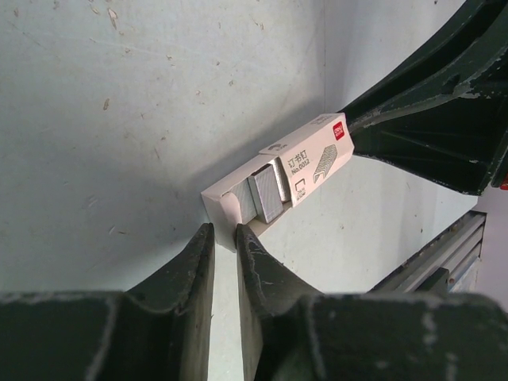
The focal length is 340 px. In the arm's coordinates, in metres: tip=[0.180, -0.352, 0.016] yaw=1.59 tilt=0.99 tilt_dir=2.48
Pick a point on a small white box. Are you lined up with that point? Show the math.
Small white box: at (311, 152)
Spot straight below the gripper: (209, 227)
Error right in the picture ≈ 0.049 m
Error up in the picture ≈ 0.033 m
Picture right, in the arm's axes = (cos(yaw), sin(yaw)) = (cos(1.59), sin(1.59)) = (-0.019, 1.000)
Picture up, in the arm's axes = (-sin(yaw), cos(yaw)) = (-1.000, -0.019)
Move = error right × picture right + error up × picture up = 0.049 × (-0.019, 1.000) + 0.033 × (-1.000, -0.019) = (-0.034, 0.048) m
Goal = tip + move = (0.180, -0.352) + (-0.034, 0.048) = (0.146, -0.304) m
Length of the move = √((-0.034)² + 0.048²) = 0.059 m
Lined up (within 0.02 m)? 0.059 ≥ 0.02, so no
